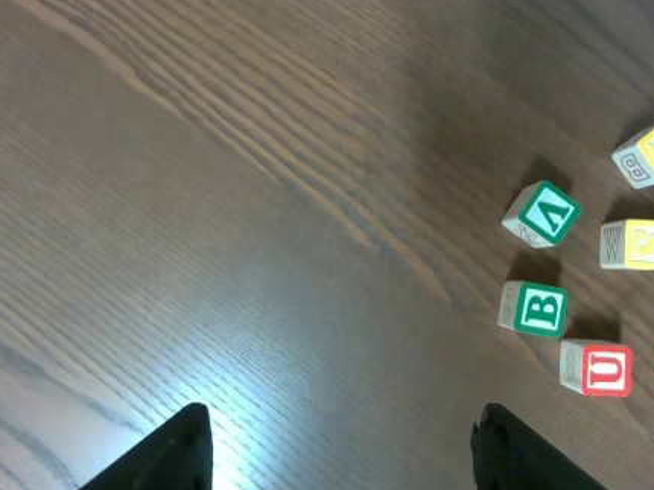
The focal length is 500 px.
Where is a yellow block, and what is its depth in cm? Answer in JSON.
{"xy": [648, 256], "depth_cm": 30.1}
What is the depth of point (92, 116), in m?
0.331
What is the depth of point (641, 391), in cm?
32.8
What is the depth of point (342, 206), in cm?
33.0
